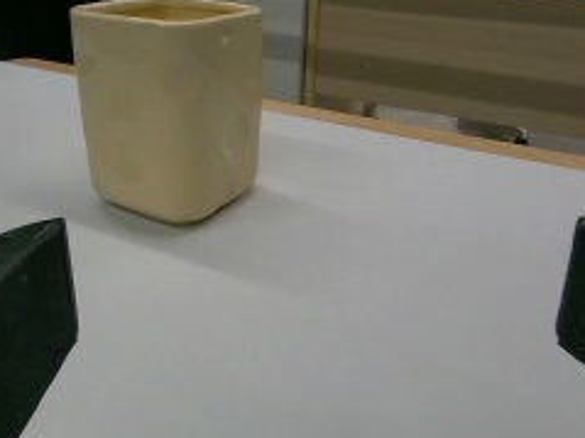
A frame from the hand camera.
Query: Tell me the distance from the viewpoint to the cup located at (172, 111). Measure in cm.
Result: Estimated at 25.2cm.
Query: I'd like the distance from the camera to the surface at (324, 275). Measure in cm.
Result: Roughly 26.0cm.
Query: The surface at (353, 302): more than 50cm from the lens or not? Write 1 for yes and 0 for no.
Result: 0
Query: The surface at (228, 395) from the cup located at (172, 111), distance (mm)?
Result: Roughly 134mm.
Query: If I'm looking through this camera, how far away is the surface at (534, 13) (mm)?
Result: About 1252mm from the camera.
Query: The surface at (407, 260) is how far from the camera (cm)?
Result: Estimated at 27.5cm.
